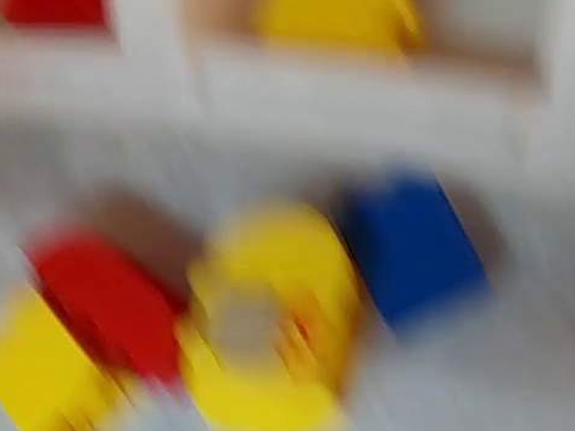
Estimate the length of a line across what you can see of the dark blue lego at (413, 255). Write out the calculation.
True size ≈ 3.9 cm
Edges: (380, 185), (439, 307)
Size in the image = √((439 − 380)² + (307 − 185)²) = 136 px
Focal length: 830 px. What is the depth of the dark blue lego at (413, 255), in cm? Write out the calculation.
Depth = focal length × true size / size in the image = 830 × 3.9 / 136 = 23.8 cm
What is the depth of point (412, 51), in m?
0.251
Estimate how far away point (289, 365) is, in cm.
21.4
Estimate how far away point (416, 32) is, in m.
0.231
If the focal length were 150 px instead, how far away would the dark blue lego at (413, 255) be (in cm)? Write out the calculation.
Depth = focal length × true size / size in the image = 150 × 3.9 / 136 = 4.3 cm
